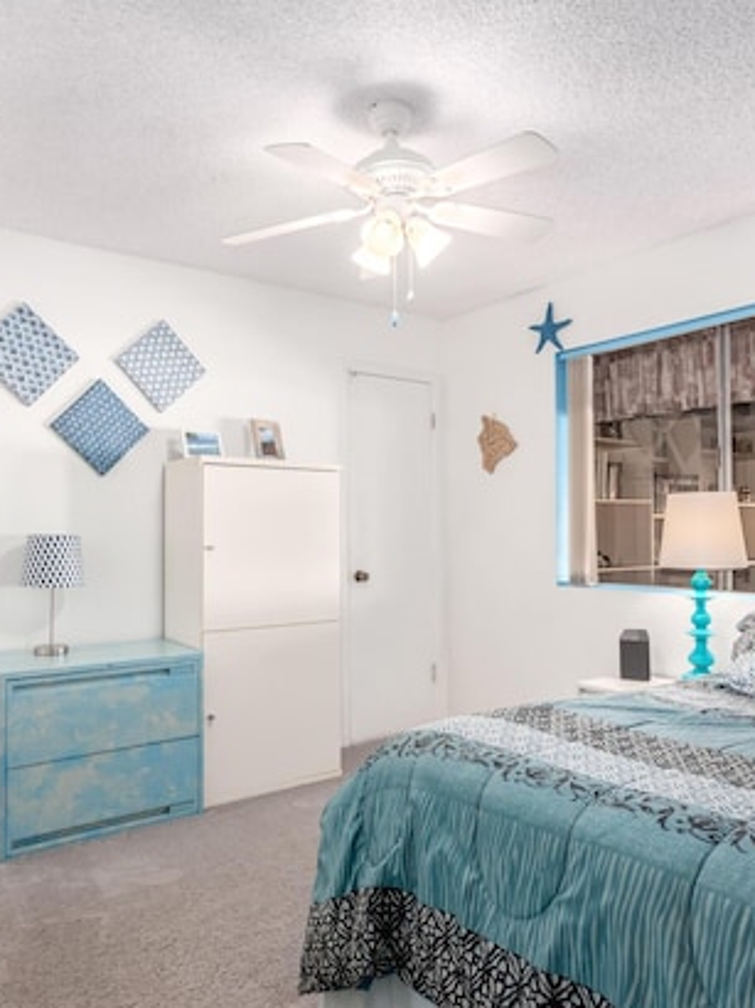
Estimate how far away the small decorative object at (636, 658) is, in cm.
338.9
